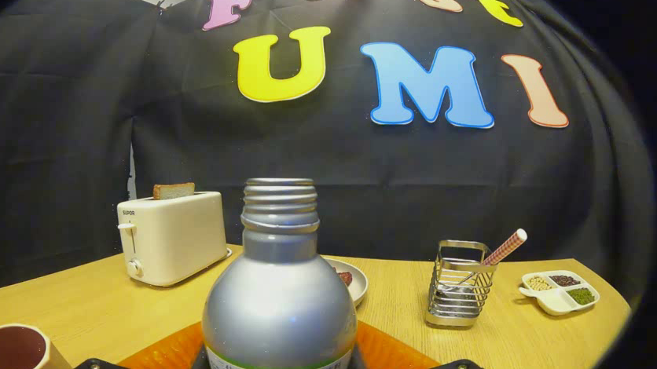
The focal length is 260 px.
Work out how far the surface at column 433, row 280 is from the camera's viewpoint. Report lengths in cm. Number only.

28.6

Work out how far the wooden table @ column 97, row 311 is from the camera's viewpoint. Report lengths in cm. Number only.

21.1

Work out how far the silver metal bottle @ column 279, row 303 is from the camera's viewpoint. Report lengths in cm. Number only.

7.6

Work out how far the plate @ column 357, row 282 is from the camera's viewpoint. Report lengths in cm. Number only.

36.9

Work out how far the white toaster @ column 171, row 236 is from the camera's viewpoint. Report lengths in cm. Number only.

34.5

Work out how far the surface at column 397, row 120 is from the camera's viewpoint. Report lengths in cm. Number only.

59.5

